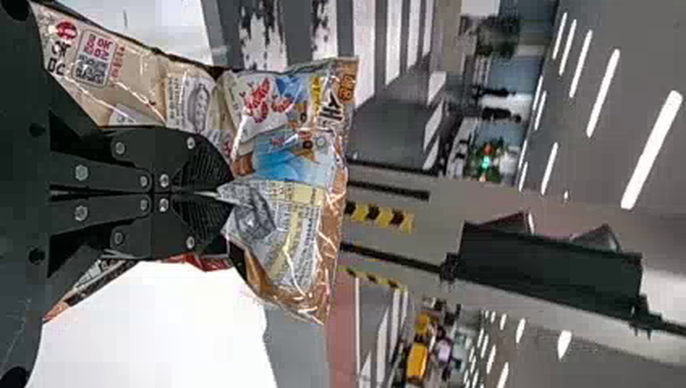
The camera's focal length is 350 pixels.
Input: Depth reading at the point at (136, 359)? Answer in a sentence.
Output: Measured from the camera, the point at (136, 359) is 0.56m away.
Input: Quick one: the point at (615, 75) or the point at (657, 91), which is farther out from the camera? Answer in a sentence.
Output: Of the point at (657, 91) and the point at (615, 75), the one farther from the camera is the point at (615, 75).
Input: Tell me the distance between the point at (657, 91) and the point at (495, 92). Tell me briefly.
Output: Straight-line distance, the point at (657, 91) to the point at (495, 92): 11.76m.
